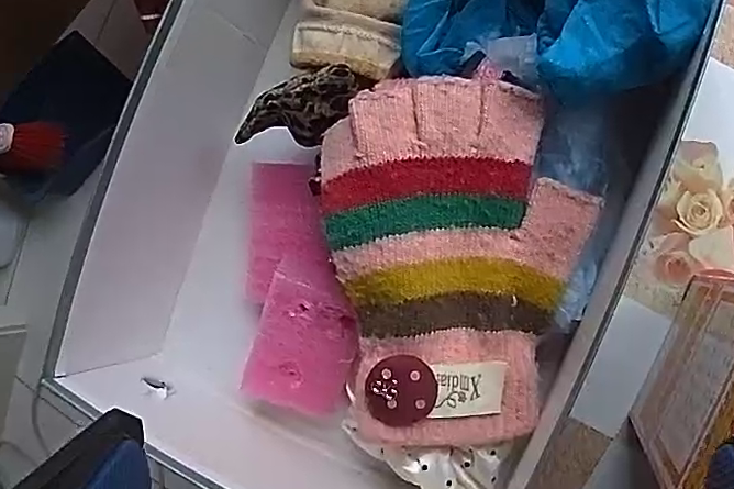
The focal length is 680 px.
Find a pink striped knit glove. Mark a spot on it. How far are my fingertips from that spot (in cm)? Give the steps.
Where the fingertips would meet: pixel (431, 430), depth ≈ 12.9 cm
Pink striped knit glove: pixel (458, 253), depth ≈ 26.4 cm
Forward = object depth − fingertip depth = 26.4 − 12.9 = 13.5 cm
Right of the fingertips ≈ 1.2 cm
Down from the fingertips ≈ -3.3 cm
Distance = √(forward² + right² + down²) = √(13.5² + 1.2² + (-3.3)²) = 13.9 cm
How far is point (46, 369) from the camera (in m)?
0.266
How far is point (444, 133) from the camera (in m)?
0.258
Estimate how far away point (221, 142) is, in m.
0.340
